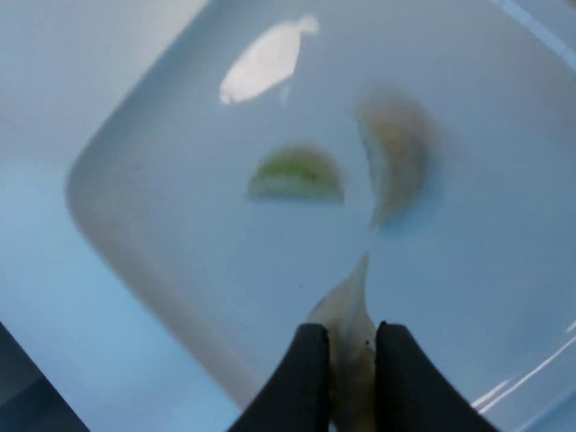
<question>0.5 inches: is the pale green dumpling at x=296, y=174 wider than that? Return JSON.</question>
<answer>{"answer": true}</answer>
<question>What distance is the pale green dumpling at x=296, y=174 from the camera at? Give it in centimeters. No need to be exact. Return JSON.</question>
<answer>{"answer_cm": 27}</answer>
